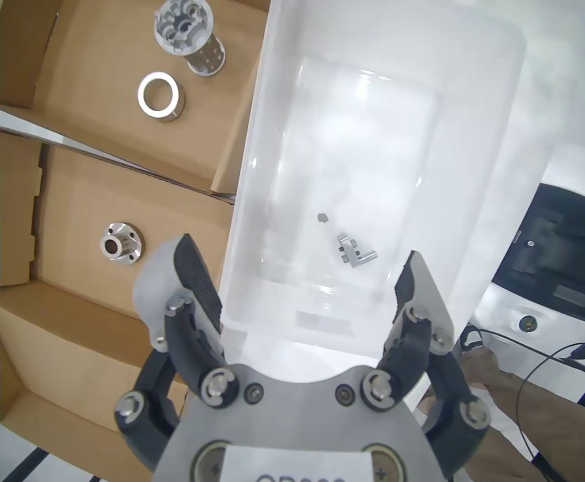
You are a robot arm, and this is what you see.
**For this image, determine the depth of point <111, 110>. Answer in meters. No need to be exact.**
0.25 m

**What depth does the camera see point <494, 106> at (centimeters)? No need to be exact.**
24 cm

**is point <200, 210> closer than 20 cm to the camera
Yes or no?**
no

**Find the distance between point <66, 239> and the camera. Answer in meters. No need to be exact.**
0.28 m

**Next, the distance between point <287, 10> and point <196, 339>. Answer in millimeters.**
255 mm

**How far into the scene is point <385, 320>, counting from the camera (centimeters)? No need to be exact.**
30 cm

